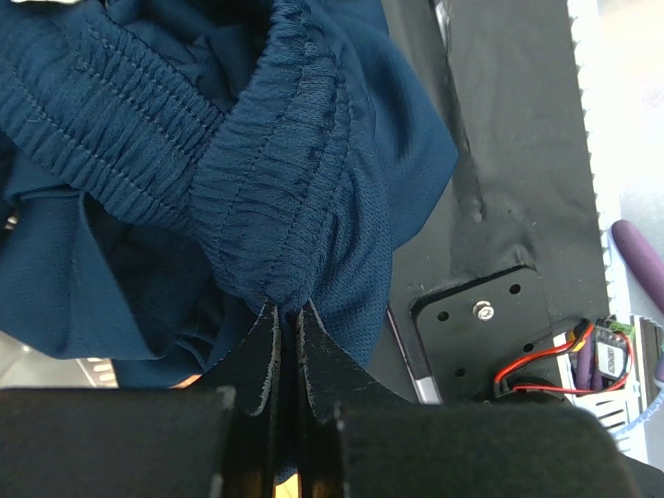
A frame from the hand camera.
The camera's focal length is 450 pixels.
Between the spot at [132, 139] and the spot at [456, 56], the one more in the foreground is the spot at [132, 139].
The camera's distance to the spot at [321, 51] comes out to 14.9 centimeters.
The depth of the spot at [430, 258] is 24.1 centimeters.
